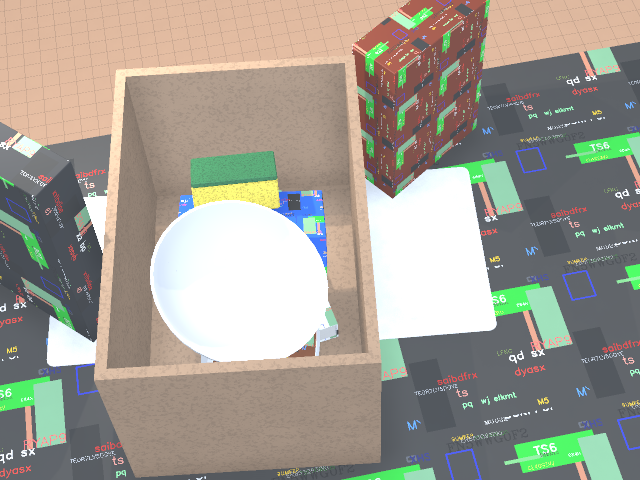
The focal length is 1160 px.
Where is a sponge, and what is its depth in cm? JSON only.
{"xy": [236, 179], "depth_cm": 120.2}
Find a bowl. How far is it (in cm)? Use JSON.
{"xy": [238, 282], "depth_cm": 116.6}
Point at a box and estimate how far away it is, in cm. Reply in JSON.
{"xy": [418, 86], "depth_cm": 129.2}
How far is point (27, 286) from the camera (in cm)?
131.3
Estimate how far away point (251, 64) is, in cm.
125.7
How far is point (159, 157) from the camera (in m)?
1.370
